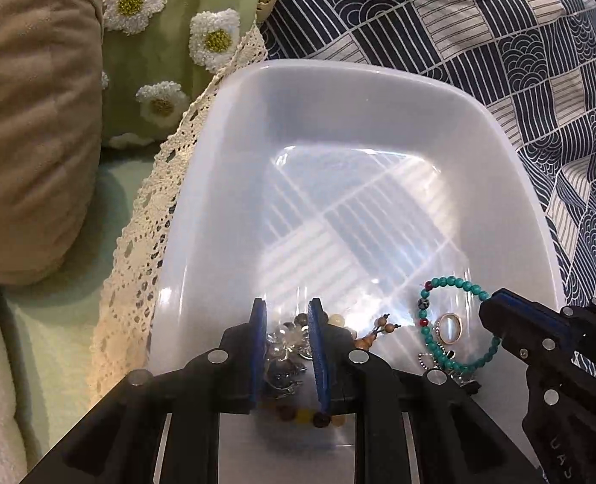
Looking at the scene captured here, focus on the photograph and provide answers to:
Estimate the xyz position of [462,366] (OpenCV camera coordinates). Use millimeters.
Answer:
(111, 82, 136)

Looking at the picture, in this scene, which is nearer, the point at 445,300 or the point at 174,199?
the point at 174,199

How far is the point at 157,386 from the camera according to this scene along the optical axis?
0.199 feet

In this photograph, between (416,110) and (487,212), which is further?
(416,110)

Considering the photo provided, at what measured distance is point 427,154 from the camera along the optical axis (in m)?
0.211

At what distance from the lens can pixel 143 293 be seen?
14.4 centimetres

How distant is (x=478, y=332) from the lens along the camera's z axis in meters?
0.150

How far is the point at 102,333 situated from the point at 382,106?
26.0 centimetres

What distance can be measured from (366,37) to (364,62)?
2.8 cm

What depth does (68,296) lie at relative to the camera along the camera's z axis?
150 millimetres

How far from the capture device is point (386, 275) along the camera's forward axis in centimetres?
17.0

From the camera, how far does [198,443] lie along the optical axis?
4.2 centimetres

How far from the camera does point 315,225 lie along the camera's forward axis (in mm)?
183

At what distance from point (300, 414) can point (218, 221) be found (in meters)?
0.116

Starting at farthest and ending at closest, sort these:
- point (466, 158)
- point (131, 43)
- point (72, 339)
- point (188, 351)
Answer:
1. point (466, 158)
2. point (72, 339)
3. point (131, 43)
4. point (188, 351)

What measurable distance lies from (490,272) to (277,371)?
0.517ft

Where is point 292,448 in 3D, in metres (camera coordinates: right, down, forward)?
(-0.001, 0.123, 0.122)

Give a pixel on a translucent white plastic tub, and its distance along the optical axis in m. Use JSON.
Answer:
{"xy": [369, 99], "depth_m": 0.180}
